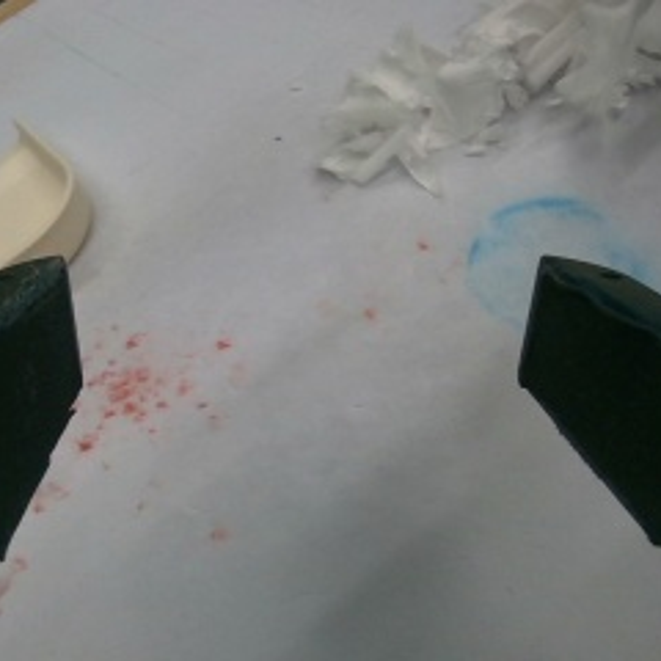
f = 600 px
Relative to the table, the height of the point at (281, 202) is 0.0 cm.
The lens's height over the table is 14.2 cm.
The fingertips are 6.0 cm off the table.
